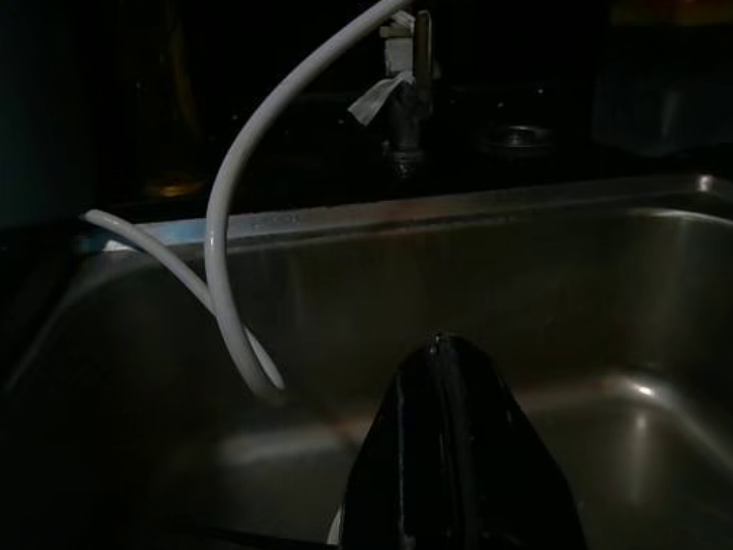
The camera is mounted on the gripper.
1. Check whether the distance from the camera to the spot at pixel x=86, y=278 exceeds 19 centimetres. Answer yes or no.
yes
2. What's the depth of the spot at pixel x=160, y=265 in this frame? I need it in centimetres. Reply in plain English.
The range from the camera to the spot at pixel x=160, y=265 is 42.0 centimetres.
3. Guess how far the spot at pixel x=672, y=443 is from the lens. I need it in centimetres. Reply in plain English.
The camera sees the spot at pixel x=672, y=443 at a depth of 48.8 centimetres.
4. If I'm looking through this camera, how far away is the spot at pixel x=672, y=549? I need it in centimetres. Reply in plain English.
The z-distance from the camera to the spot at pixel x=672, y=549 is 41.3 centimetres.
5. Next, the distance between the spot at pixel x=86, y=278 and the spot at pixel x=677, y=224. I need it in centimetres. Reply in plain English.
The spot at pixel x=677, y=224 lies at a distance from the spot at pixel x=86, y=278 of about 45.6 centimetres.
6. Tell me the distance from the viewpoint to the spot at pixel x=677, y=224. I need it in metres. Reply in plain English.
Along the camera's viewing axis, the spot at pixel x=677, y=224 is 0.477 metres out.
